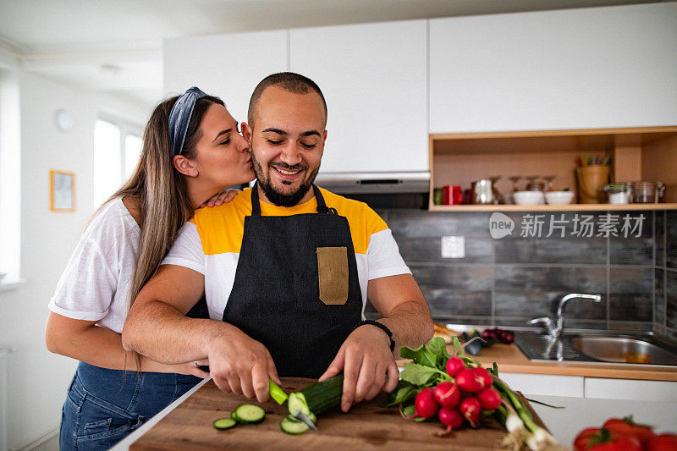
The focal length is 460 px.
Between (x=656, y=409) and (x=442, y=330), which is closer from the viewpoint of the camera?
(x=656, y=409)

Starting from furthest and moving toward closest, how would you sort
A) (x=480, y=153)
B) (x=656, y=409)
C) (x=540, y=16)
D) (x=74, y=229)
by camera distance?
(x=74, y=229) → (x=480, y=153) → (x=540, y=16) → (x=656, y=409)

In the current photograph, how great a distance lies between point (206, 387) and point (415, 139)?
5.40 feet

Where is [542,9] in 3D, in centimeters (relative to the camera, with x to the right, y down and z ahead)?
(109, -115, 246)

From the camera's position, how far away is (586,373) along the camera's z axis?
6.72 feet

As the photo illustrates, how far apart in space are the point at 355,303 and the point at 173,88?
5.81ft

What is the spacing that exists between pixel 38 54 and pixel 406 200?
8.44 ft

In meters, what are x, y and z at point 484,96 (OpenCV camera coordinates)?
(0.72, -0.64, 2.26)

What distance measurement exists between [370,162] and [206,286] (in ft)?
4.20

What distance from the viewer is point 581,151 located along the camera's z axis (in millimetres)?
2639

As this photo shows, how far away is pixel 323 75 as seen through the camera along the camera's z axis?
2365 millimetres

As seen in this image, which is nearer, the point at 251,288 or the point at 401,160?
the point at 251,288

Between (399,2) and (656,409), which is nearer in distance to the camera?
(656,409)

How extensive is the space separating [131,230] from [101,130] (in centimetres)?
322

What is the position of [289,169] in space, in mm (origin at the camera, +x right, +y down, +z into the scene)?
(-137, -158, 1296)

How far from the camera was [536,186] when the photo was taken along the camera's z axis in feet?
8.00

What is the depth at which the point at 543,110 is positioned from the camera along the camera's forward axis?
2.23 metres

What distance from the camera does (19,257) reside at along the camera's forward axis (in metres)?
3.00

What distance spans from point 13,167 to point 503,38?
3.08 m

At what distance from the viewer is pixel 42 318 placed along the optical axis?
3207mm

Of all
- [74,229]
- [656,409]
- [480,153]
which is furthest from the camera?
[74,229]

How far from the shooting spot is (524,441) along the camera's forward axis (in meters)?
0.76

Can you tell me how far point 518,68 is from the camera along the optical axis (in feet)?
7.33
